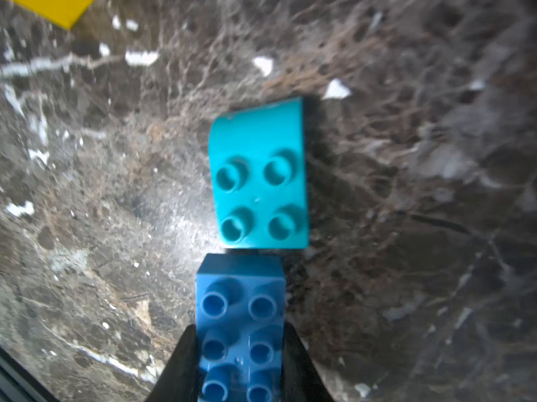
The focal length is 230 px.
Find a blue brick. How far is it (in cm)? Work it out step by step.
Location: (239, 282)
Opposite edges: (196, 327), (283, 329)
Size in the image = √((283 - 196)² + (329 - 327)²) = 87 px
Physical size ≈ 3.2 cm
Depth = focal length · physical size / size in the image = 230 · 3.2 / 87 = 8.5 cm
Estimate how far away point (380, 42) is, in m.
0.07
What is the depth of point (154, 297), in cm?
12.7
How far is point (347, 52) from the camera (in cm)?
7.6
